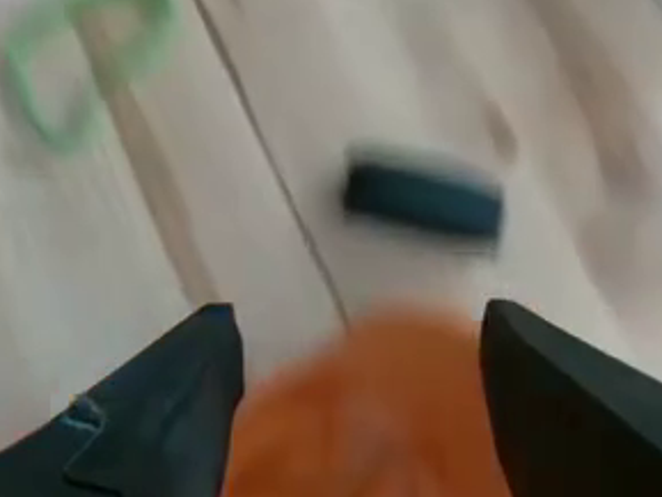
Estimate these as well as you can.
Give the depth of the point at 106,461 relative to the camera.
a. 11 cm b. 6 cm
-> b
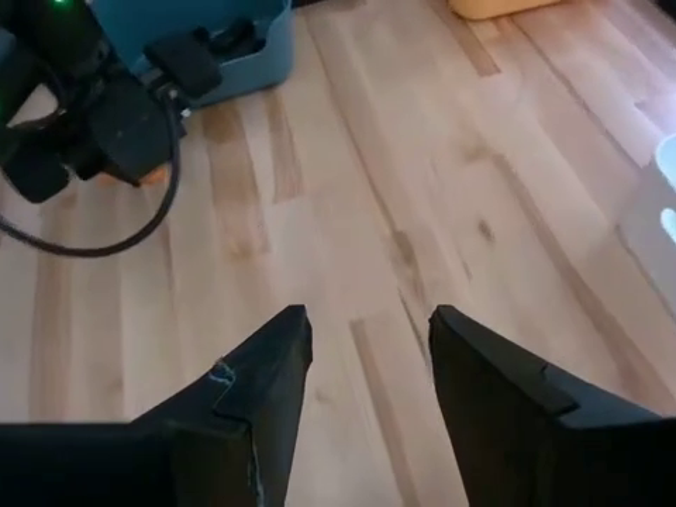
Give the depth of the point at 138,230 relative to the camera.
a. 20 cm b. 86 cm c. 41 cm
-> c
